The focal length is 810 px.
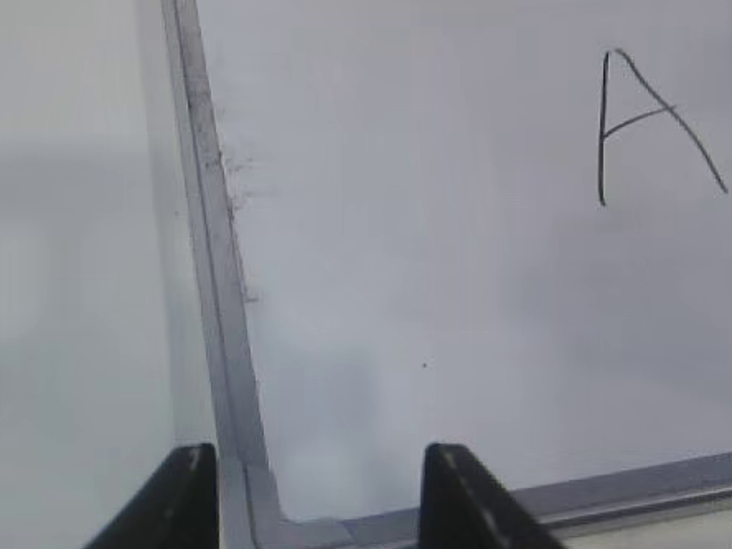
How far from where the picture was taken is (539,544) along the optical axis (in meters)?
0.089

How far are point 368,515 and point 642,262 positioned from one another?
160 millimetres

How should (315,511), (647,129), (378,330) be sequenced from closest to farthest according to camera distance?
(315,511), (378,330), (647,129)

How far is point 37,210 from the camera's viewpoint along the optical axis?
36.5 cm

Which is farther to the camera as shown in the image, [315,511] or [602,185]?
[602,185]

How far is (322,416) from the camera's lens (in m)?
0.315

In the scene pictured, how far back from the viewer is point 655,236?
0.364 metres

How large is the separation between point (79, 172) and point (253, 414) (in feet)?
0.496

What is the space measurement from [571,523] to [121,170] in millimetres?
248

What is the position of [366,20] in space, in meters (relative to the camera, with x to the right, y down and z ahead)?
(0.000, -0.130, 0.421)

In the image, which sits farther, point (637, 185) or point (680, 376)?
point (637, 185)

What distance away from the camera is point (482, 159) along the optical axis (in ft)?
1.247

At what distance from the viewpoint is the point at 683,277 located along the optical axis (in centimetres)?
35.4

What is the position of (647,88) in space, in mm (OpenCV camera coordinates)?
(134, -89, 405)

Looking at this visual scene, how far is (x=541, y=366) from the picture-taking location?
1.083 ft

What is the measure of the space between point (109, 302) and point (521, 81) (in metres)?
0.222

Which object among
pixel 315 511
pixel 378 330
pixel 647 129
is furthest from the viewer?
pixel 647 129

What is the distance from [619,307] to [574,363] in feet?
0.110

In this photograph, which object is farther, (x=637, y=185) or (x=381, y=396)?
(x=637, y=185)

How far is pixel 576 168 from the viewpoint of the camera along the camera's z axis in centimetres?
38.0

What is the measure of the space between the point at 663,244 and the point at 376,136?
13.5 centimetres

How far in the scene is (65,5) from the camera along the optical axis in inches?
16.90

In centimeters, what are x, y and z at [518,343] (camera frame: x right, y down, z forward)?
(6.2, 2.8, 33.5)
